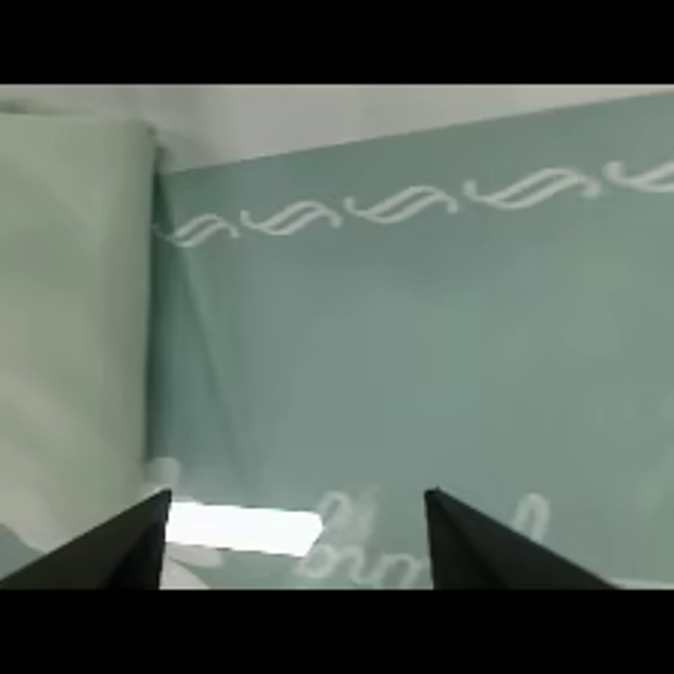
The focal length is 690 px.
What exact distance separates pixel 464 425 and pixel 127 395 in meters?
0.135

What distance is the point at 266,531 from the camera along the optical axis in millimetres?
275

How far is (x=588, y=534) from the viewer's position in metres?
0.214

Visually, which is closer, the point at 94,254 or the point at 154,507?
the point at 154,507

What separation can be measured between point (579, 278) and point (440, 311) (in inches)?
1.57

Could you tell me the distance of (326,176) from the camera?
21.0 cm

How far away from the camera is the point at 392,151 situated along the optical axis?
20.0cm

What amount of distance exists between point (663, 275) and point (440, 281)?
5.8 centimetres

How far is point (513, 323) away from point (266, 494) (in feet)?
0.384

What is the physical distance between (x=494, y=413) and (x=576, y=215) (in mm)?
63

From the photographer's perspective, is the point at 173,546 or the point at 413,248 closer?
the point at 413,248

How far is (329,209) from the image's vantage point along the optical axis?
21.4cm

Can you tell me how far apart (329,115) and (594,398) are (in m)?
0.113

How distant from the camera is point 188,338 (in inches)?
10.04

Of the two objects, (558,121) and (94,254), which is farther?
(94,254)

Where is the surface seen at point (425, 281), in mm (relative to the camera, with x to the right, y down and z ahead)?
(40, -28, 209)

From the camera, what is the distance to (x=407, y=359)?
0.721ft

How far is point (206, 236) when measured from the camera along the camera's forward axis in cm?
23.6

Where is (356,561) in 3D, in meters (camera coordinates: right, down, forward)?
(0.024, 0.071, 0.261)

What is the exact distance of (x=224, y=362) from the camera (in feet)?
0.827

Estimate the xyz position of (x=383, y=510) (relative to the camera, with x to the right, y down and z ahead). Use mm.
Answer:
(32, 48, 245)
